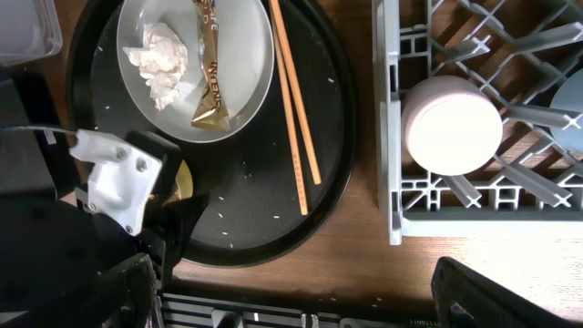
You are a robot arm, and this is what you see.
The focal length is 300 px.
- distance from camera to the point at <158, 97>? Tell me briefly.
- Looking through the camera, the point at <158, 97> is about 318 millimetres away.
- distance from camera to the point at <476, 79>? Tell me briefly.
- Looking through the camera, the point at <476, 79> is about 255 millimetres away.
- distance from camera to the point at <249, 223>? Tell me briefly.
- Looking through the camera, the point at <249, 223> is about 370 millimetres away.
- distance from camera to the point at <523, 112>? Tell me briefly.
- Looking through the camera, the point at <523, 112> is about 231 millimetres away.
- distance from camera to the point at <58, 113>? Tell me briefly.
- Looking through the camera, the point at <58, 113> is about 403 millimetres away.
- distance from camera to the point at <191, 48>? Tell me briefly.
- Looking through the camera, the point at <191, 48> is about 330 millimetres away.
